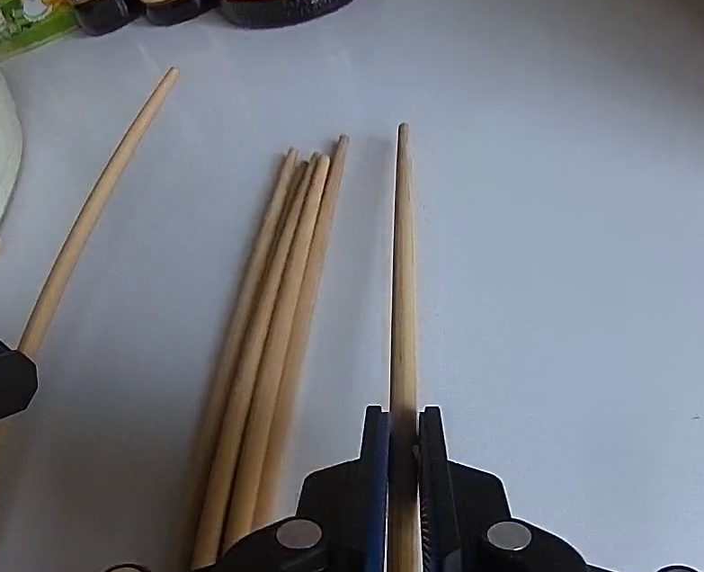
Prompt: Along the viewing direction, how far away is point (470, 411), in meters? Return JSON.
Response: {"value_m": 0.161}

Prompt: Please report the distance between the lens and point (692, 334). Use meters. Return JSON.
Response: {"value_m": 0.155}

Prompt: Estimate the true distance between point (289, 225) and point (692, 334). Use meters. Return JSON.
Response: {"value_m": 0.148}

Prompt: Work out how far point (353, 329) is from the camera's viewpoint. Use meters. Return JSON.
Response: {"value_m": 0.184}

Prompt: distance from camera to point (289, 225), in meters? Return JSON.
Response: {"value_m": 0.205}

Prompt: Give me the depth of point (556, 43). Use meters. Return JSON.
Response: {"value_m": 0.245}

Prompt: What depth would a depth sensor at the camera report for point (137, 344), in meters? Return JSON.
Response: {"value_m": 0.201}

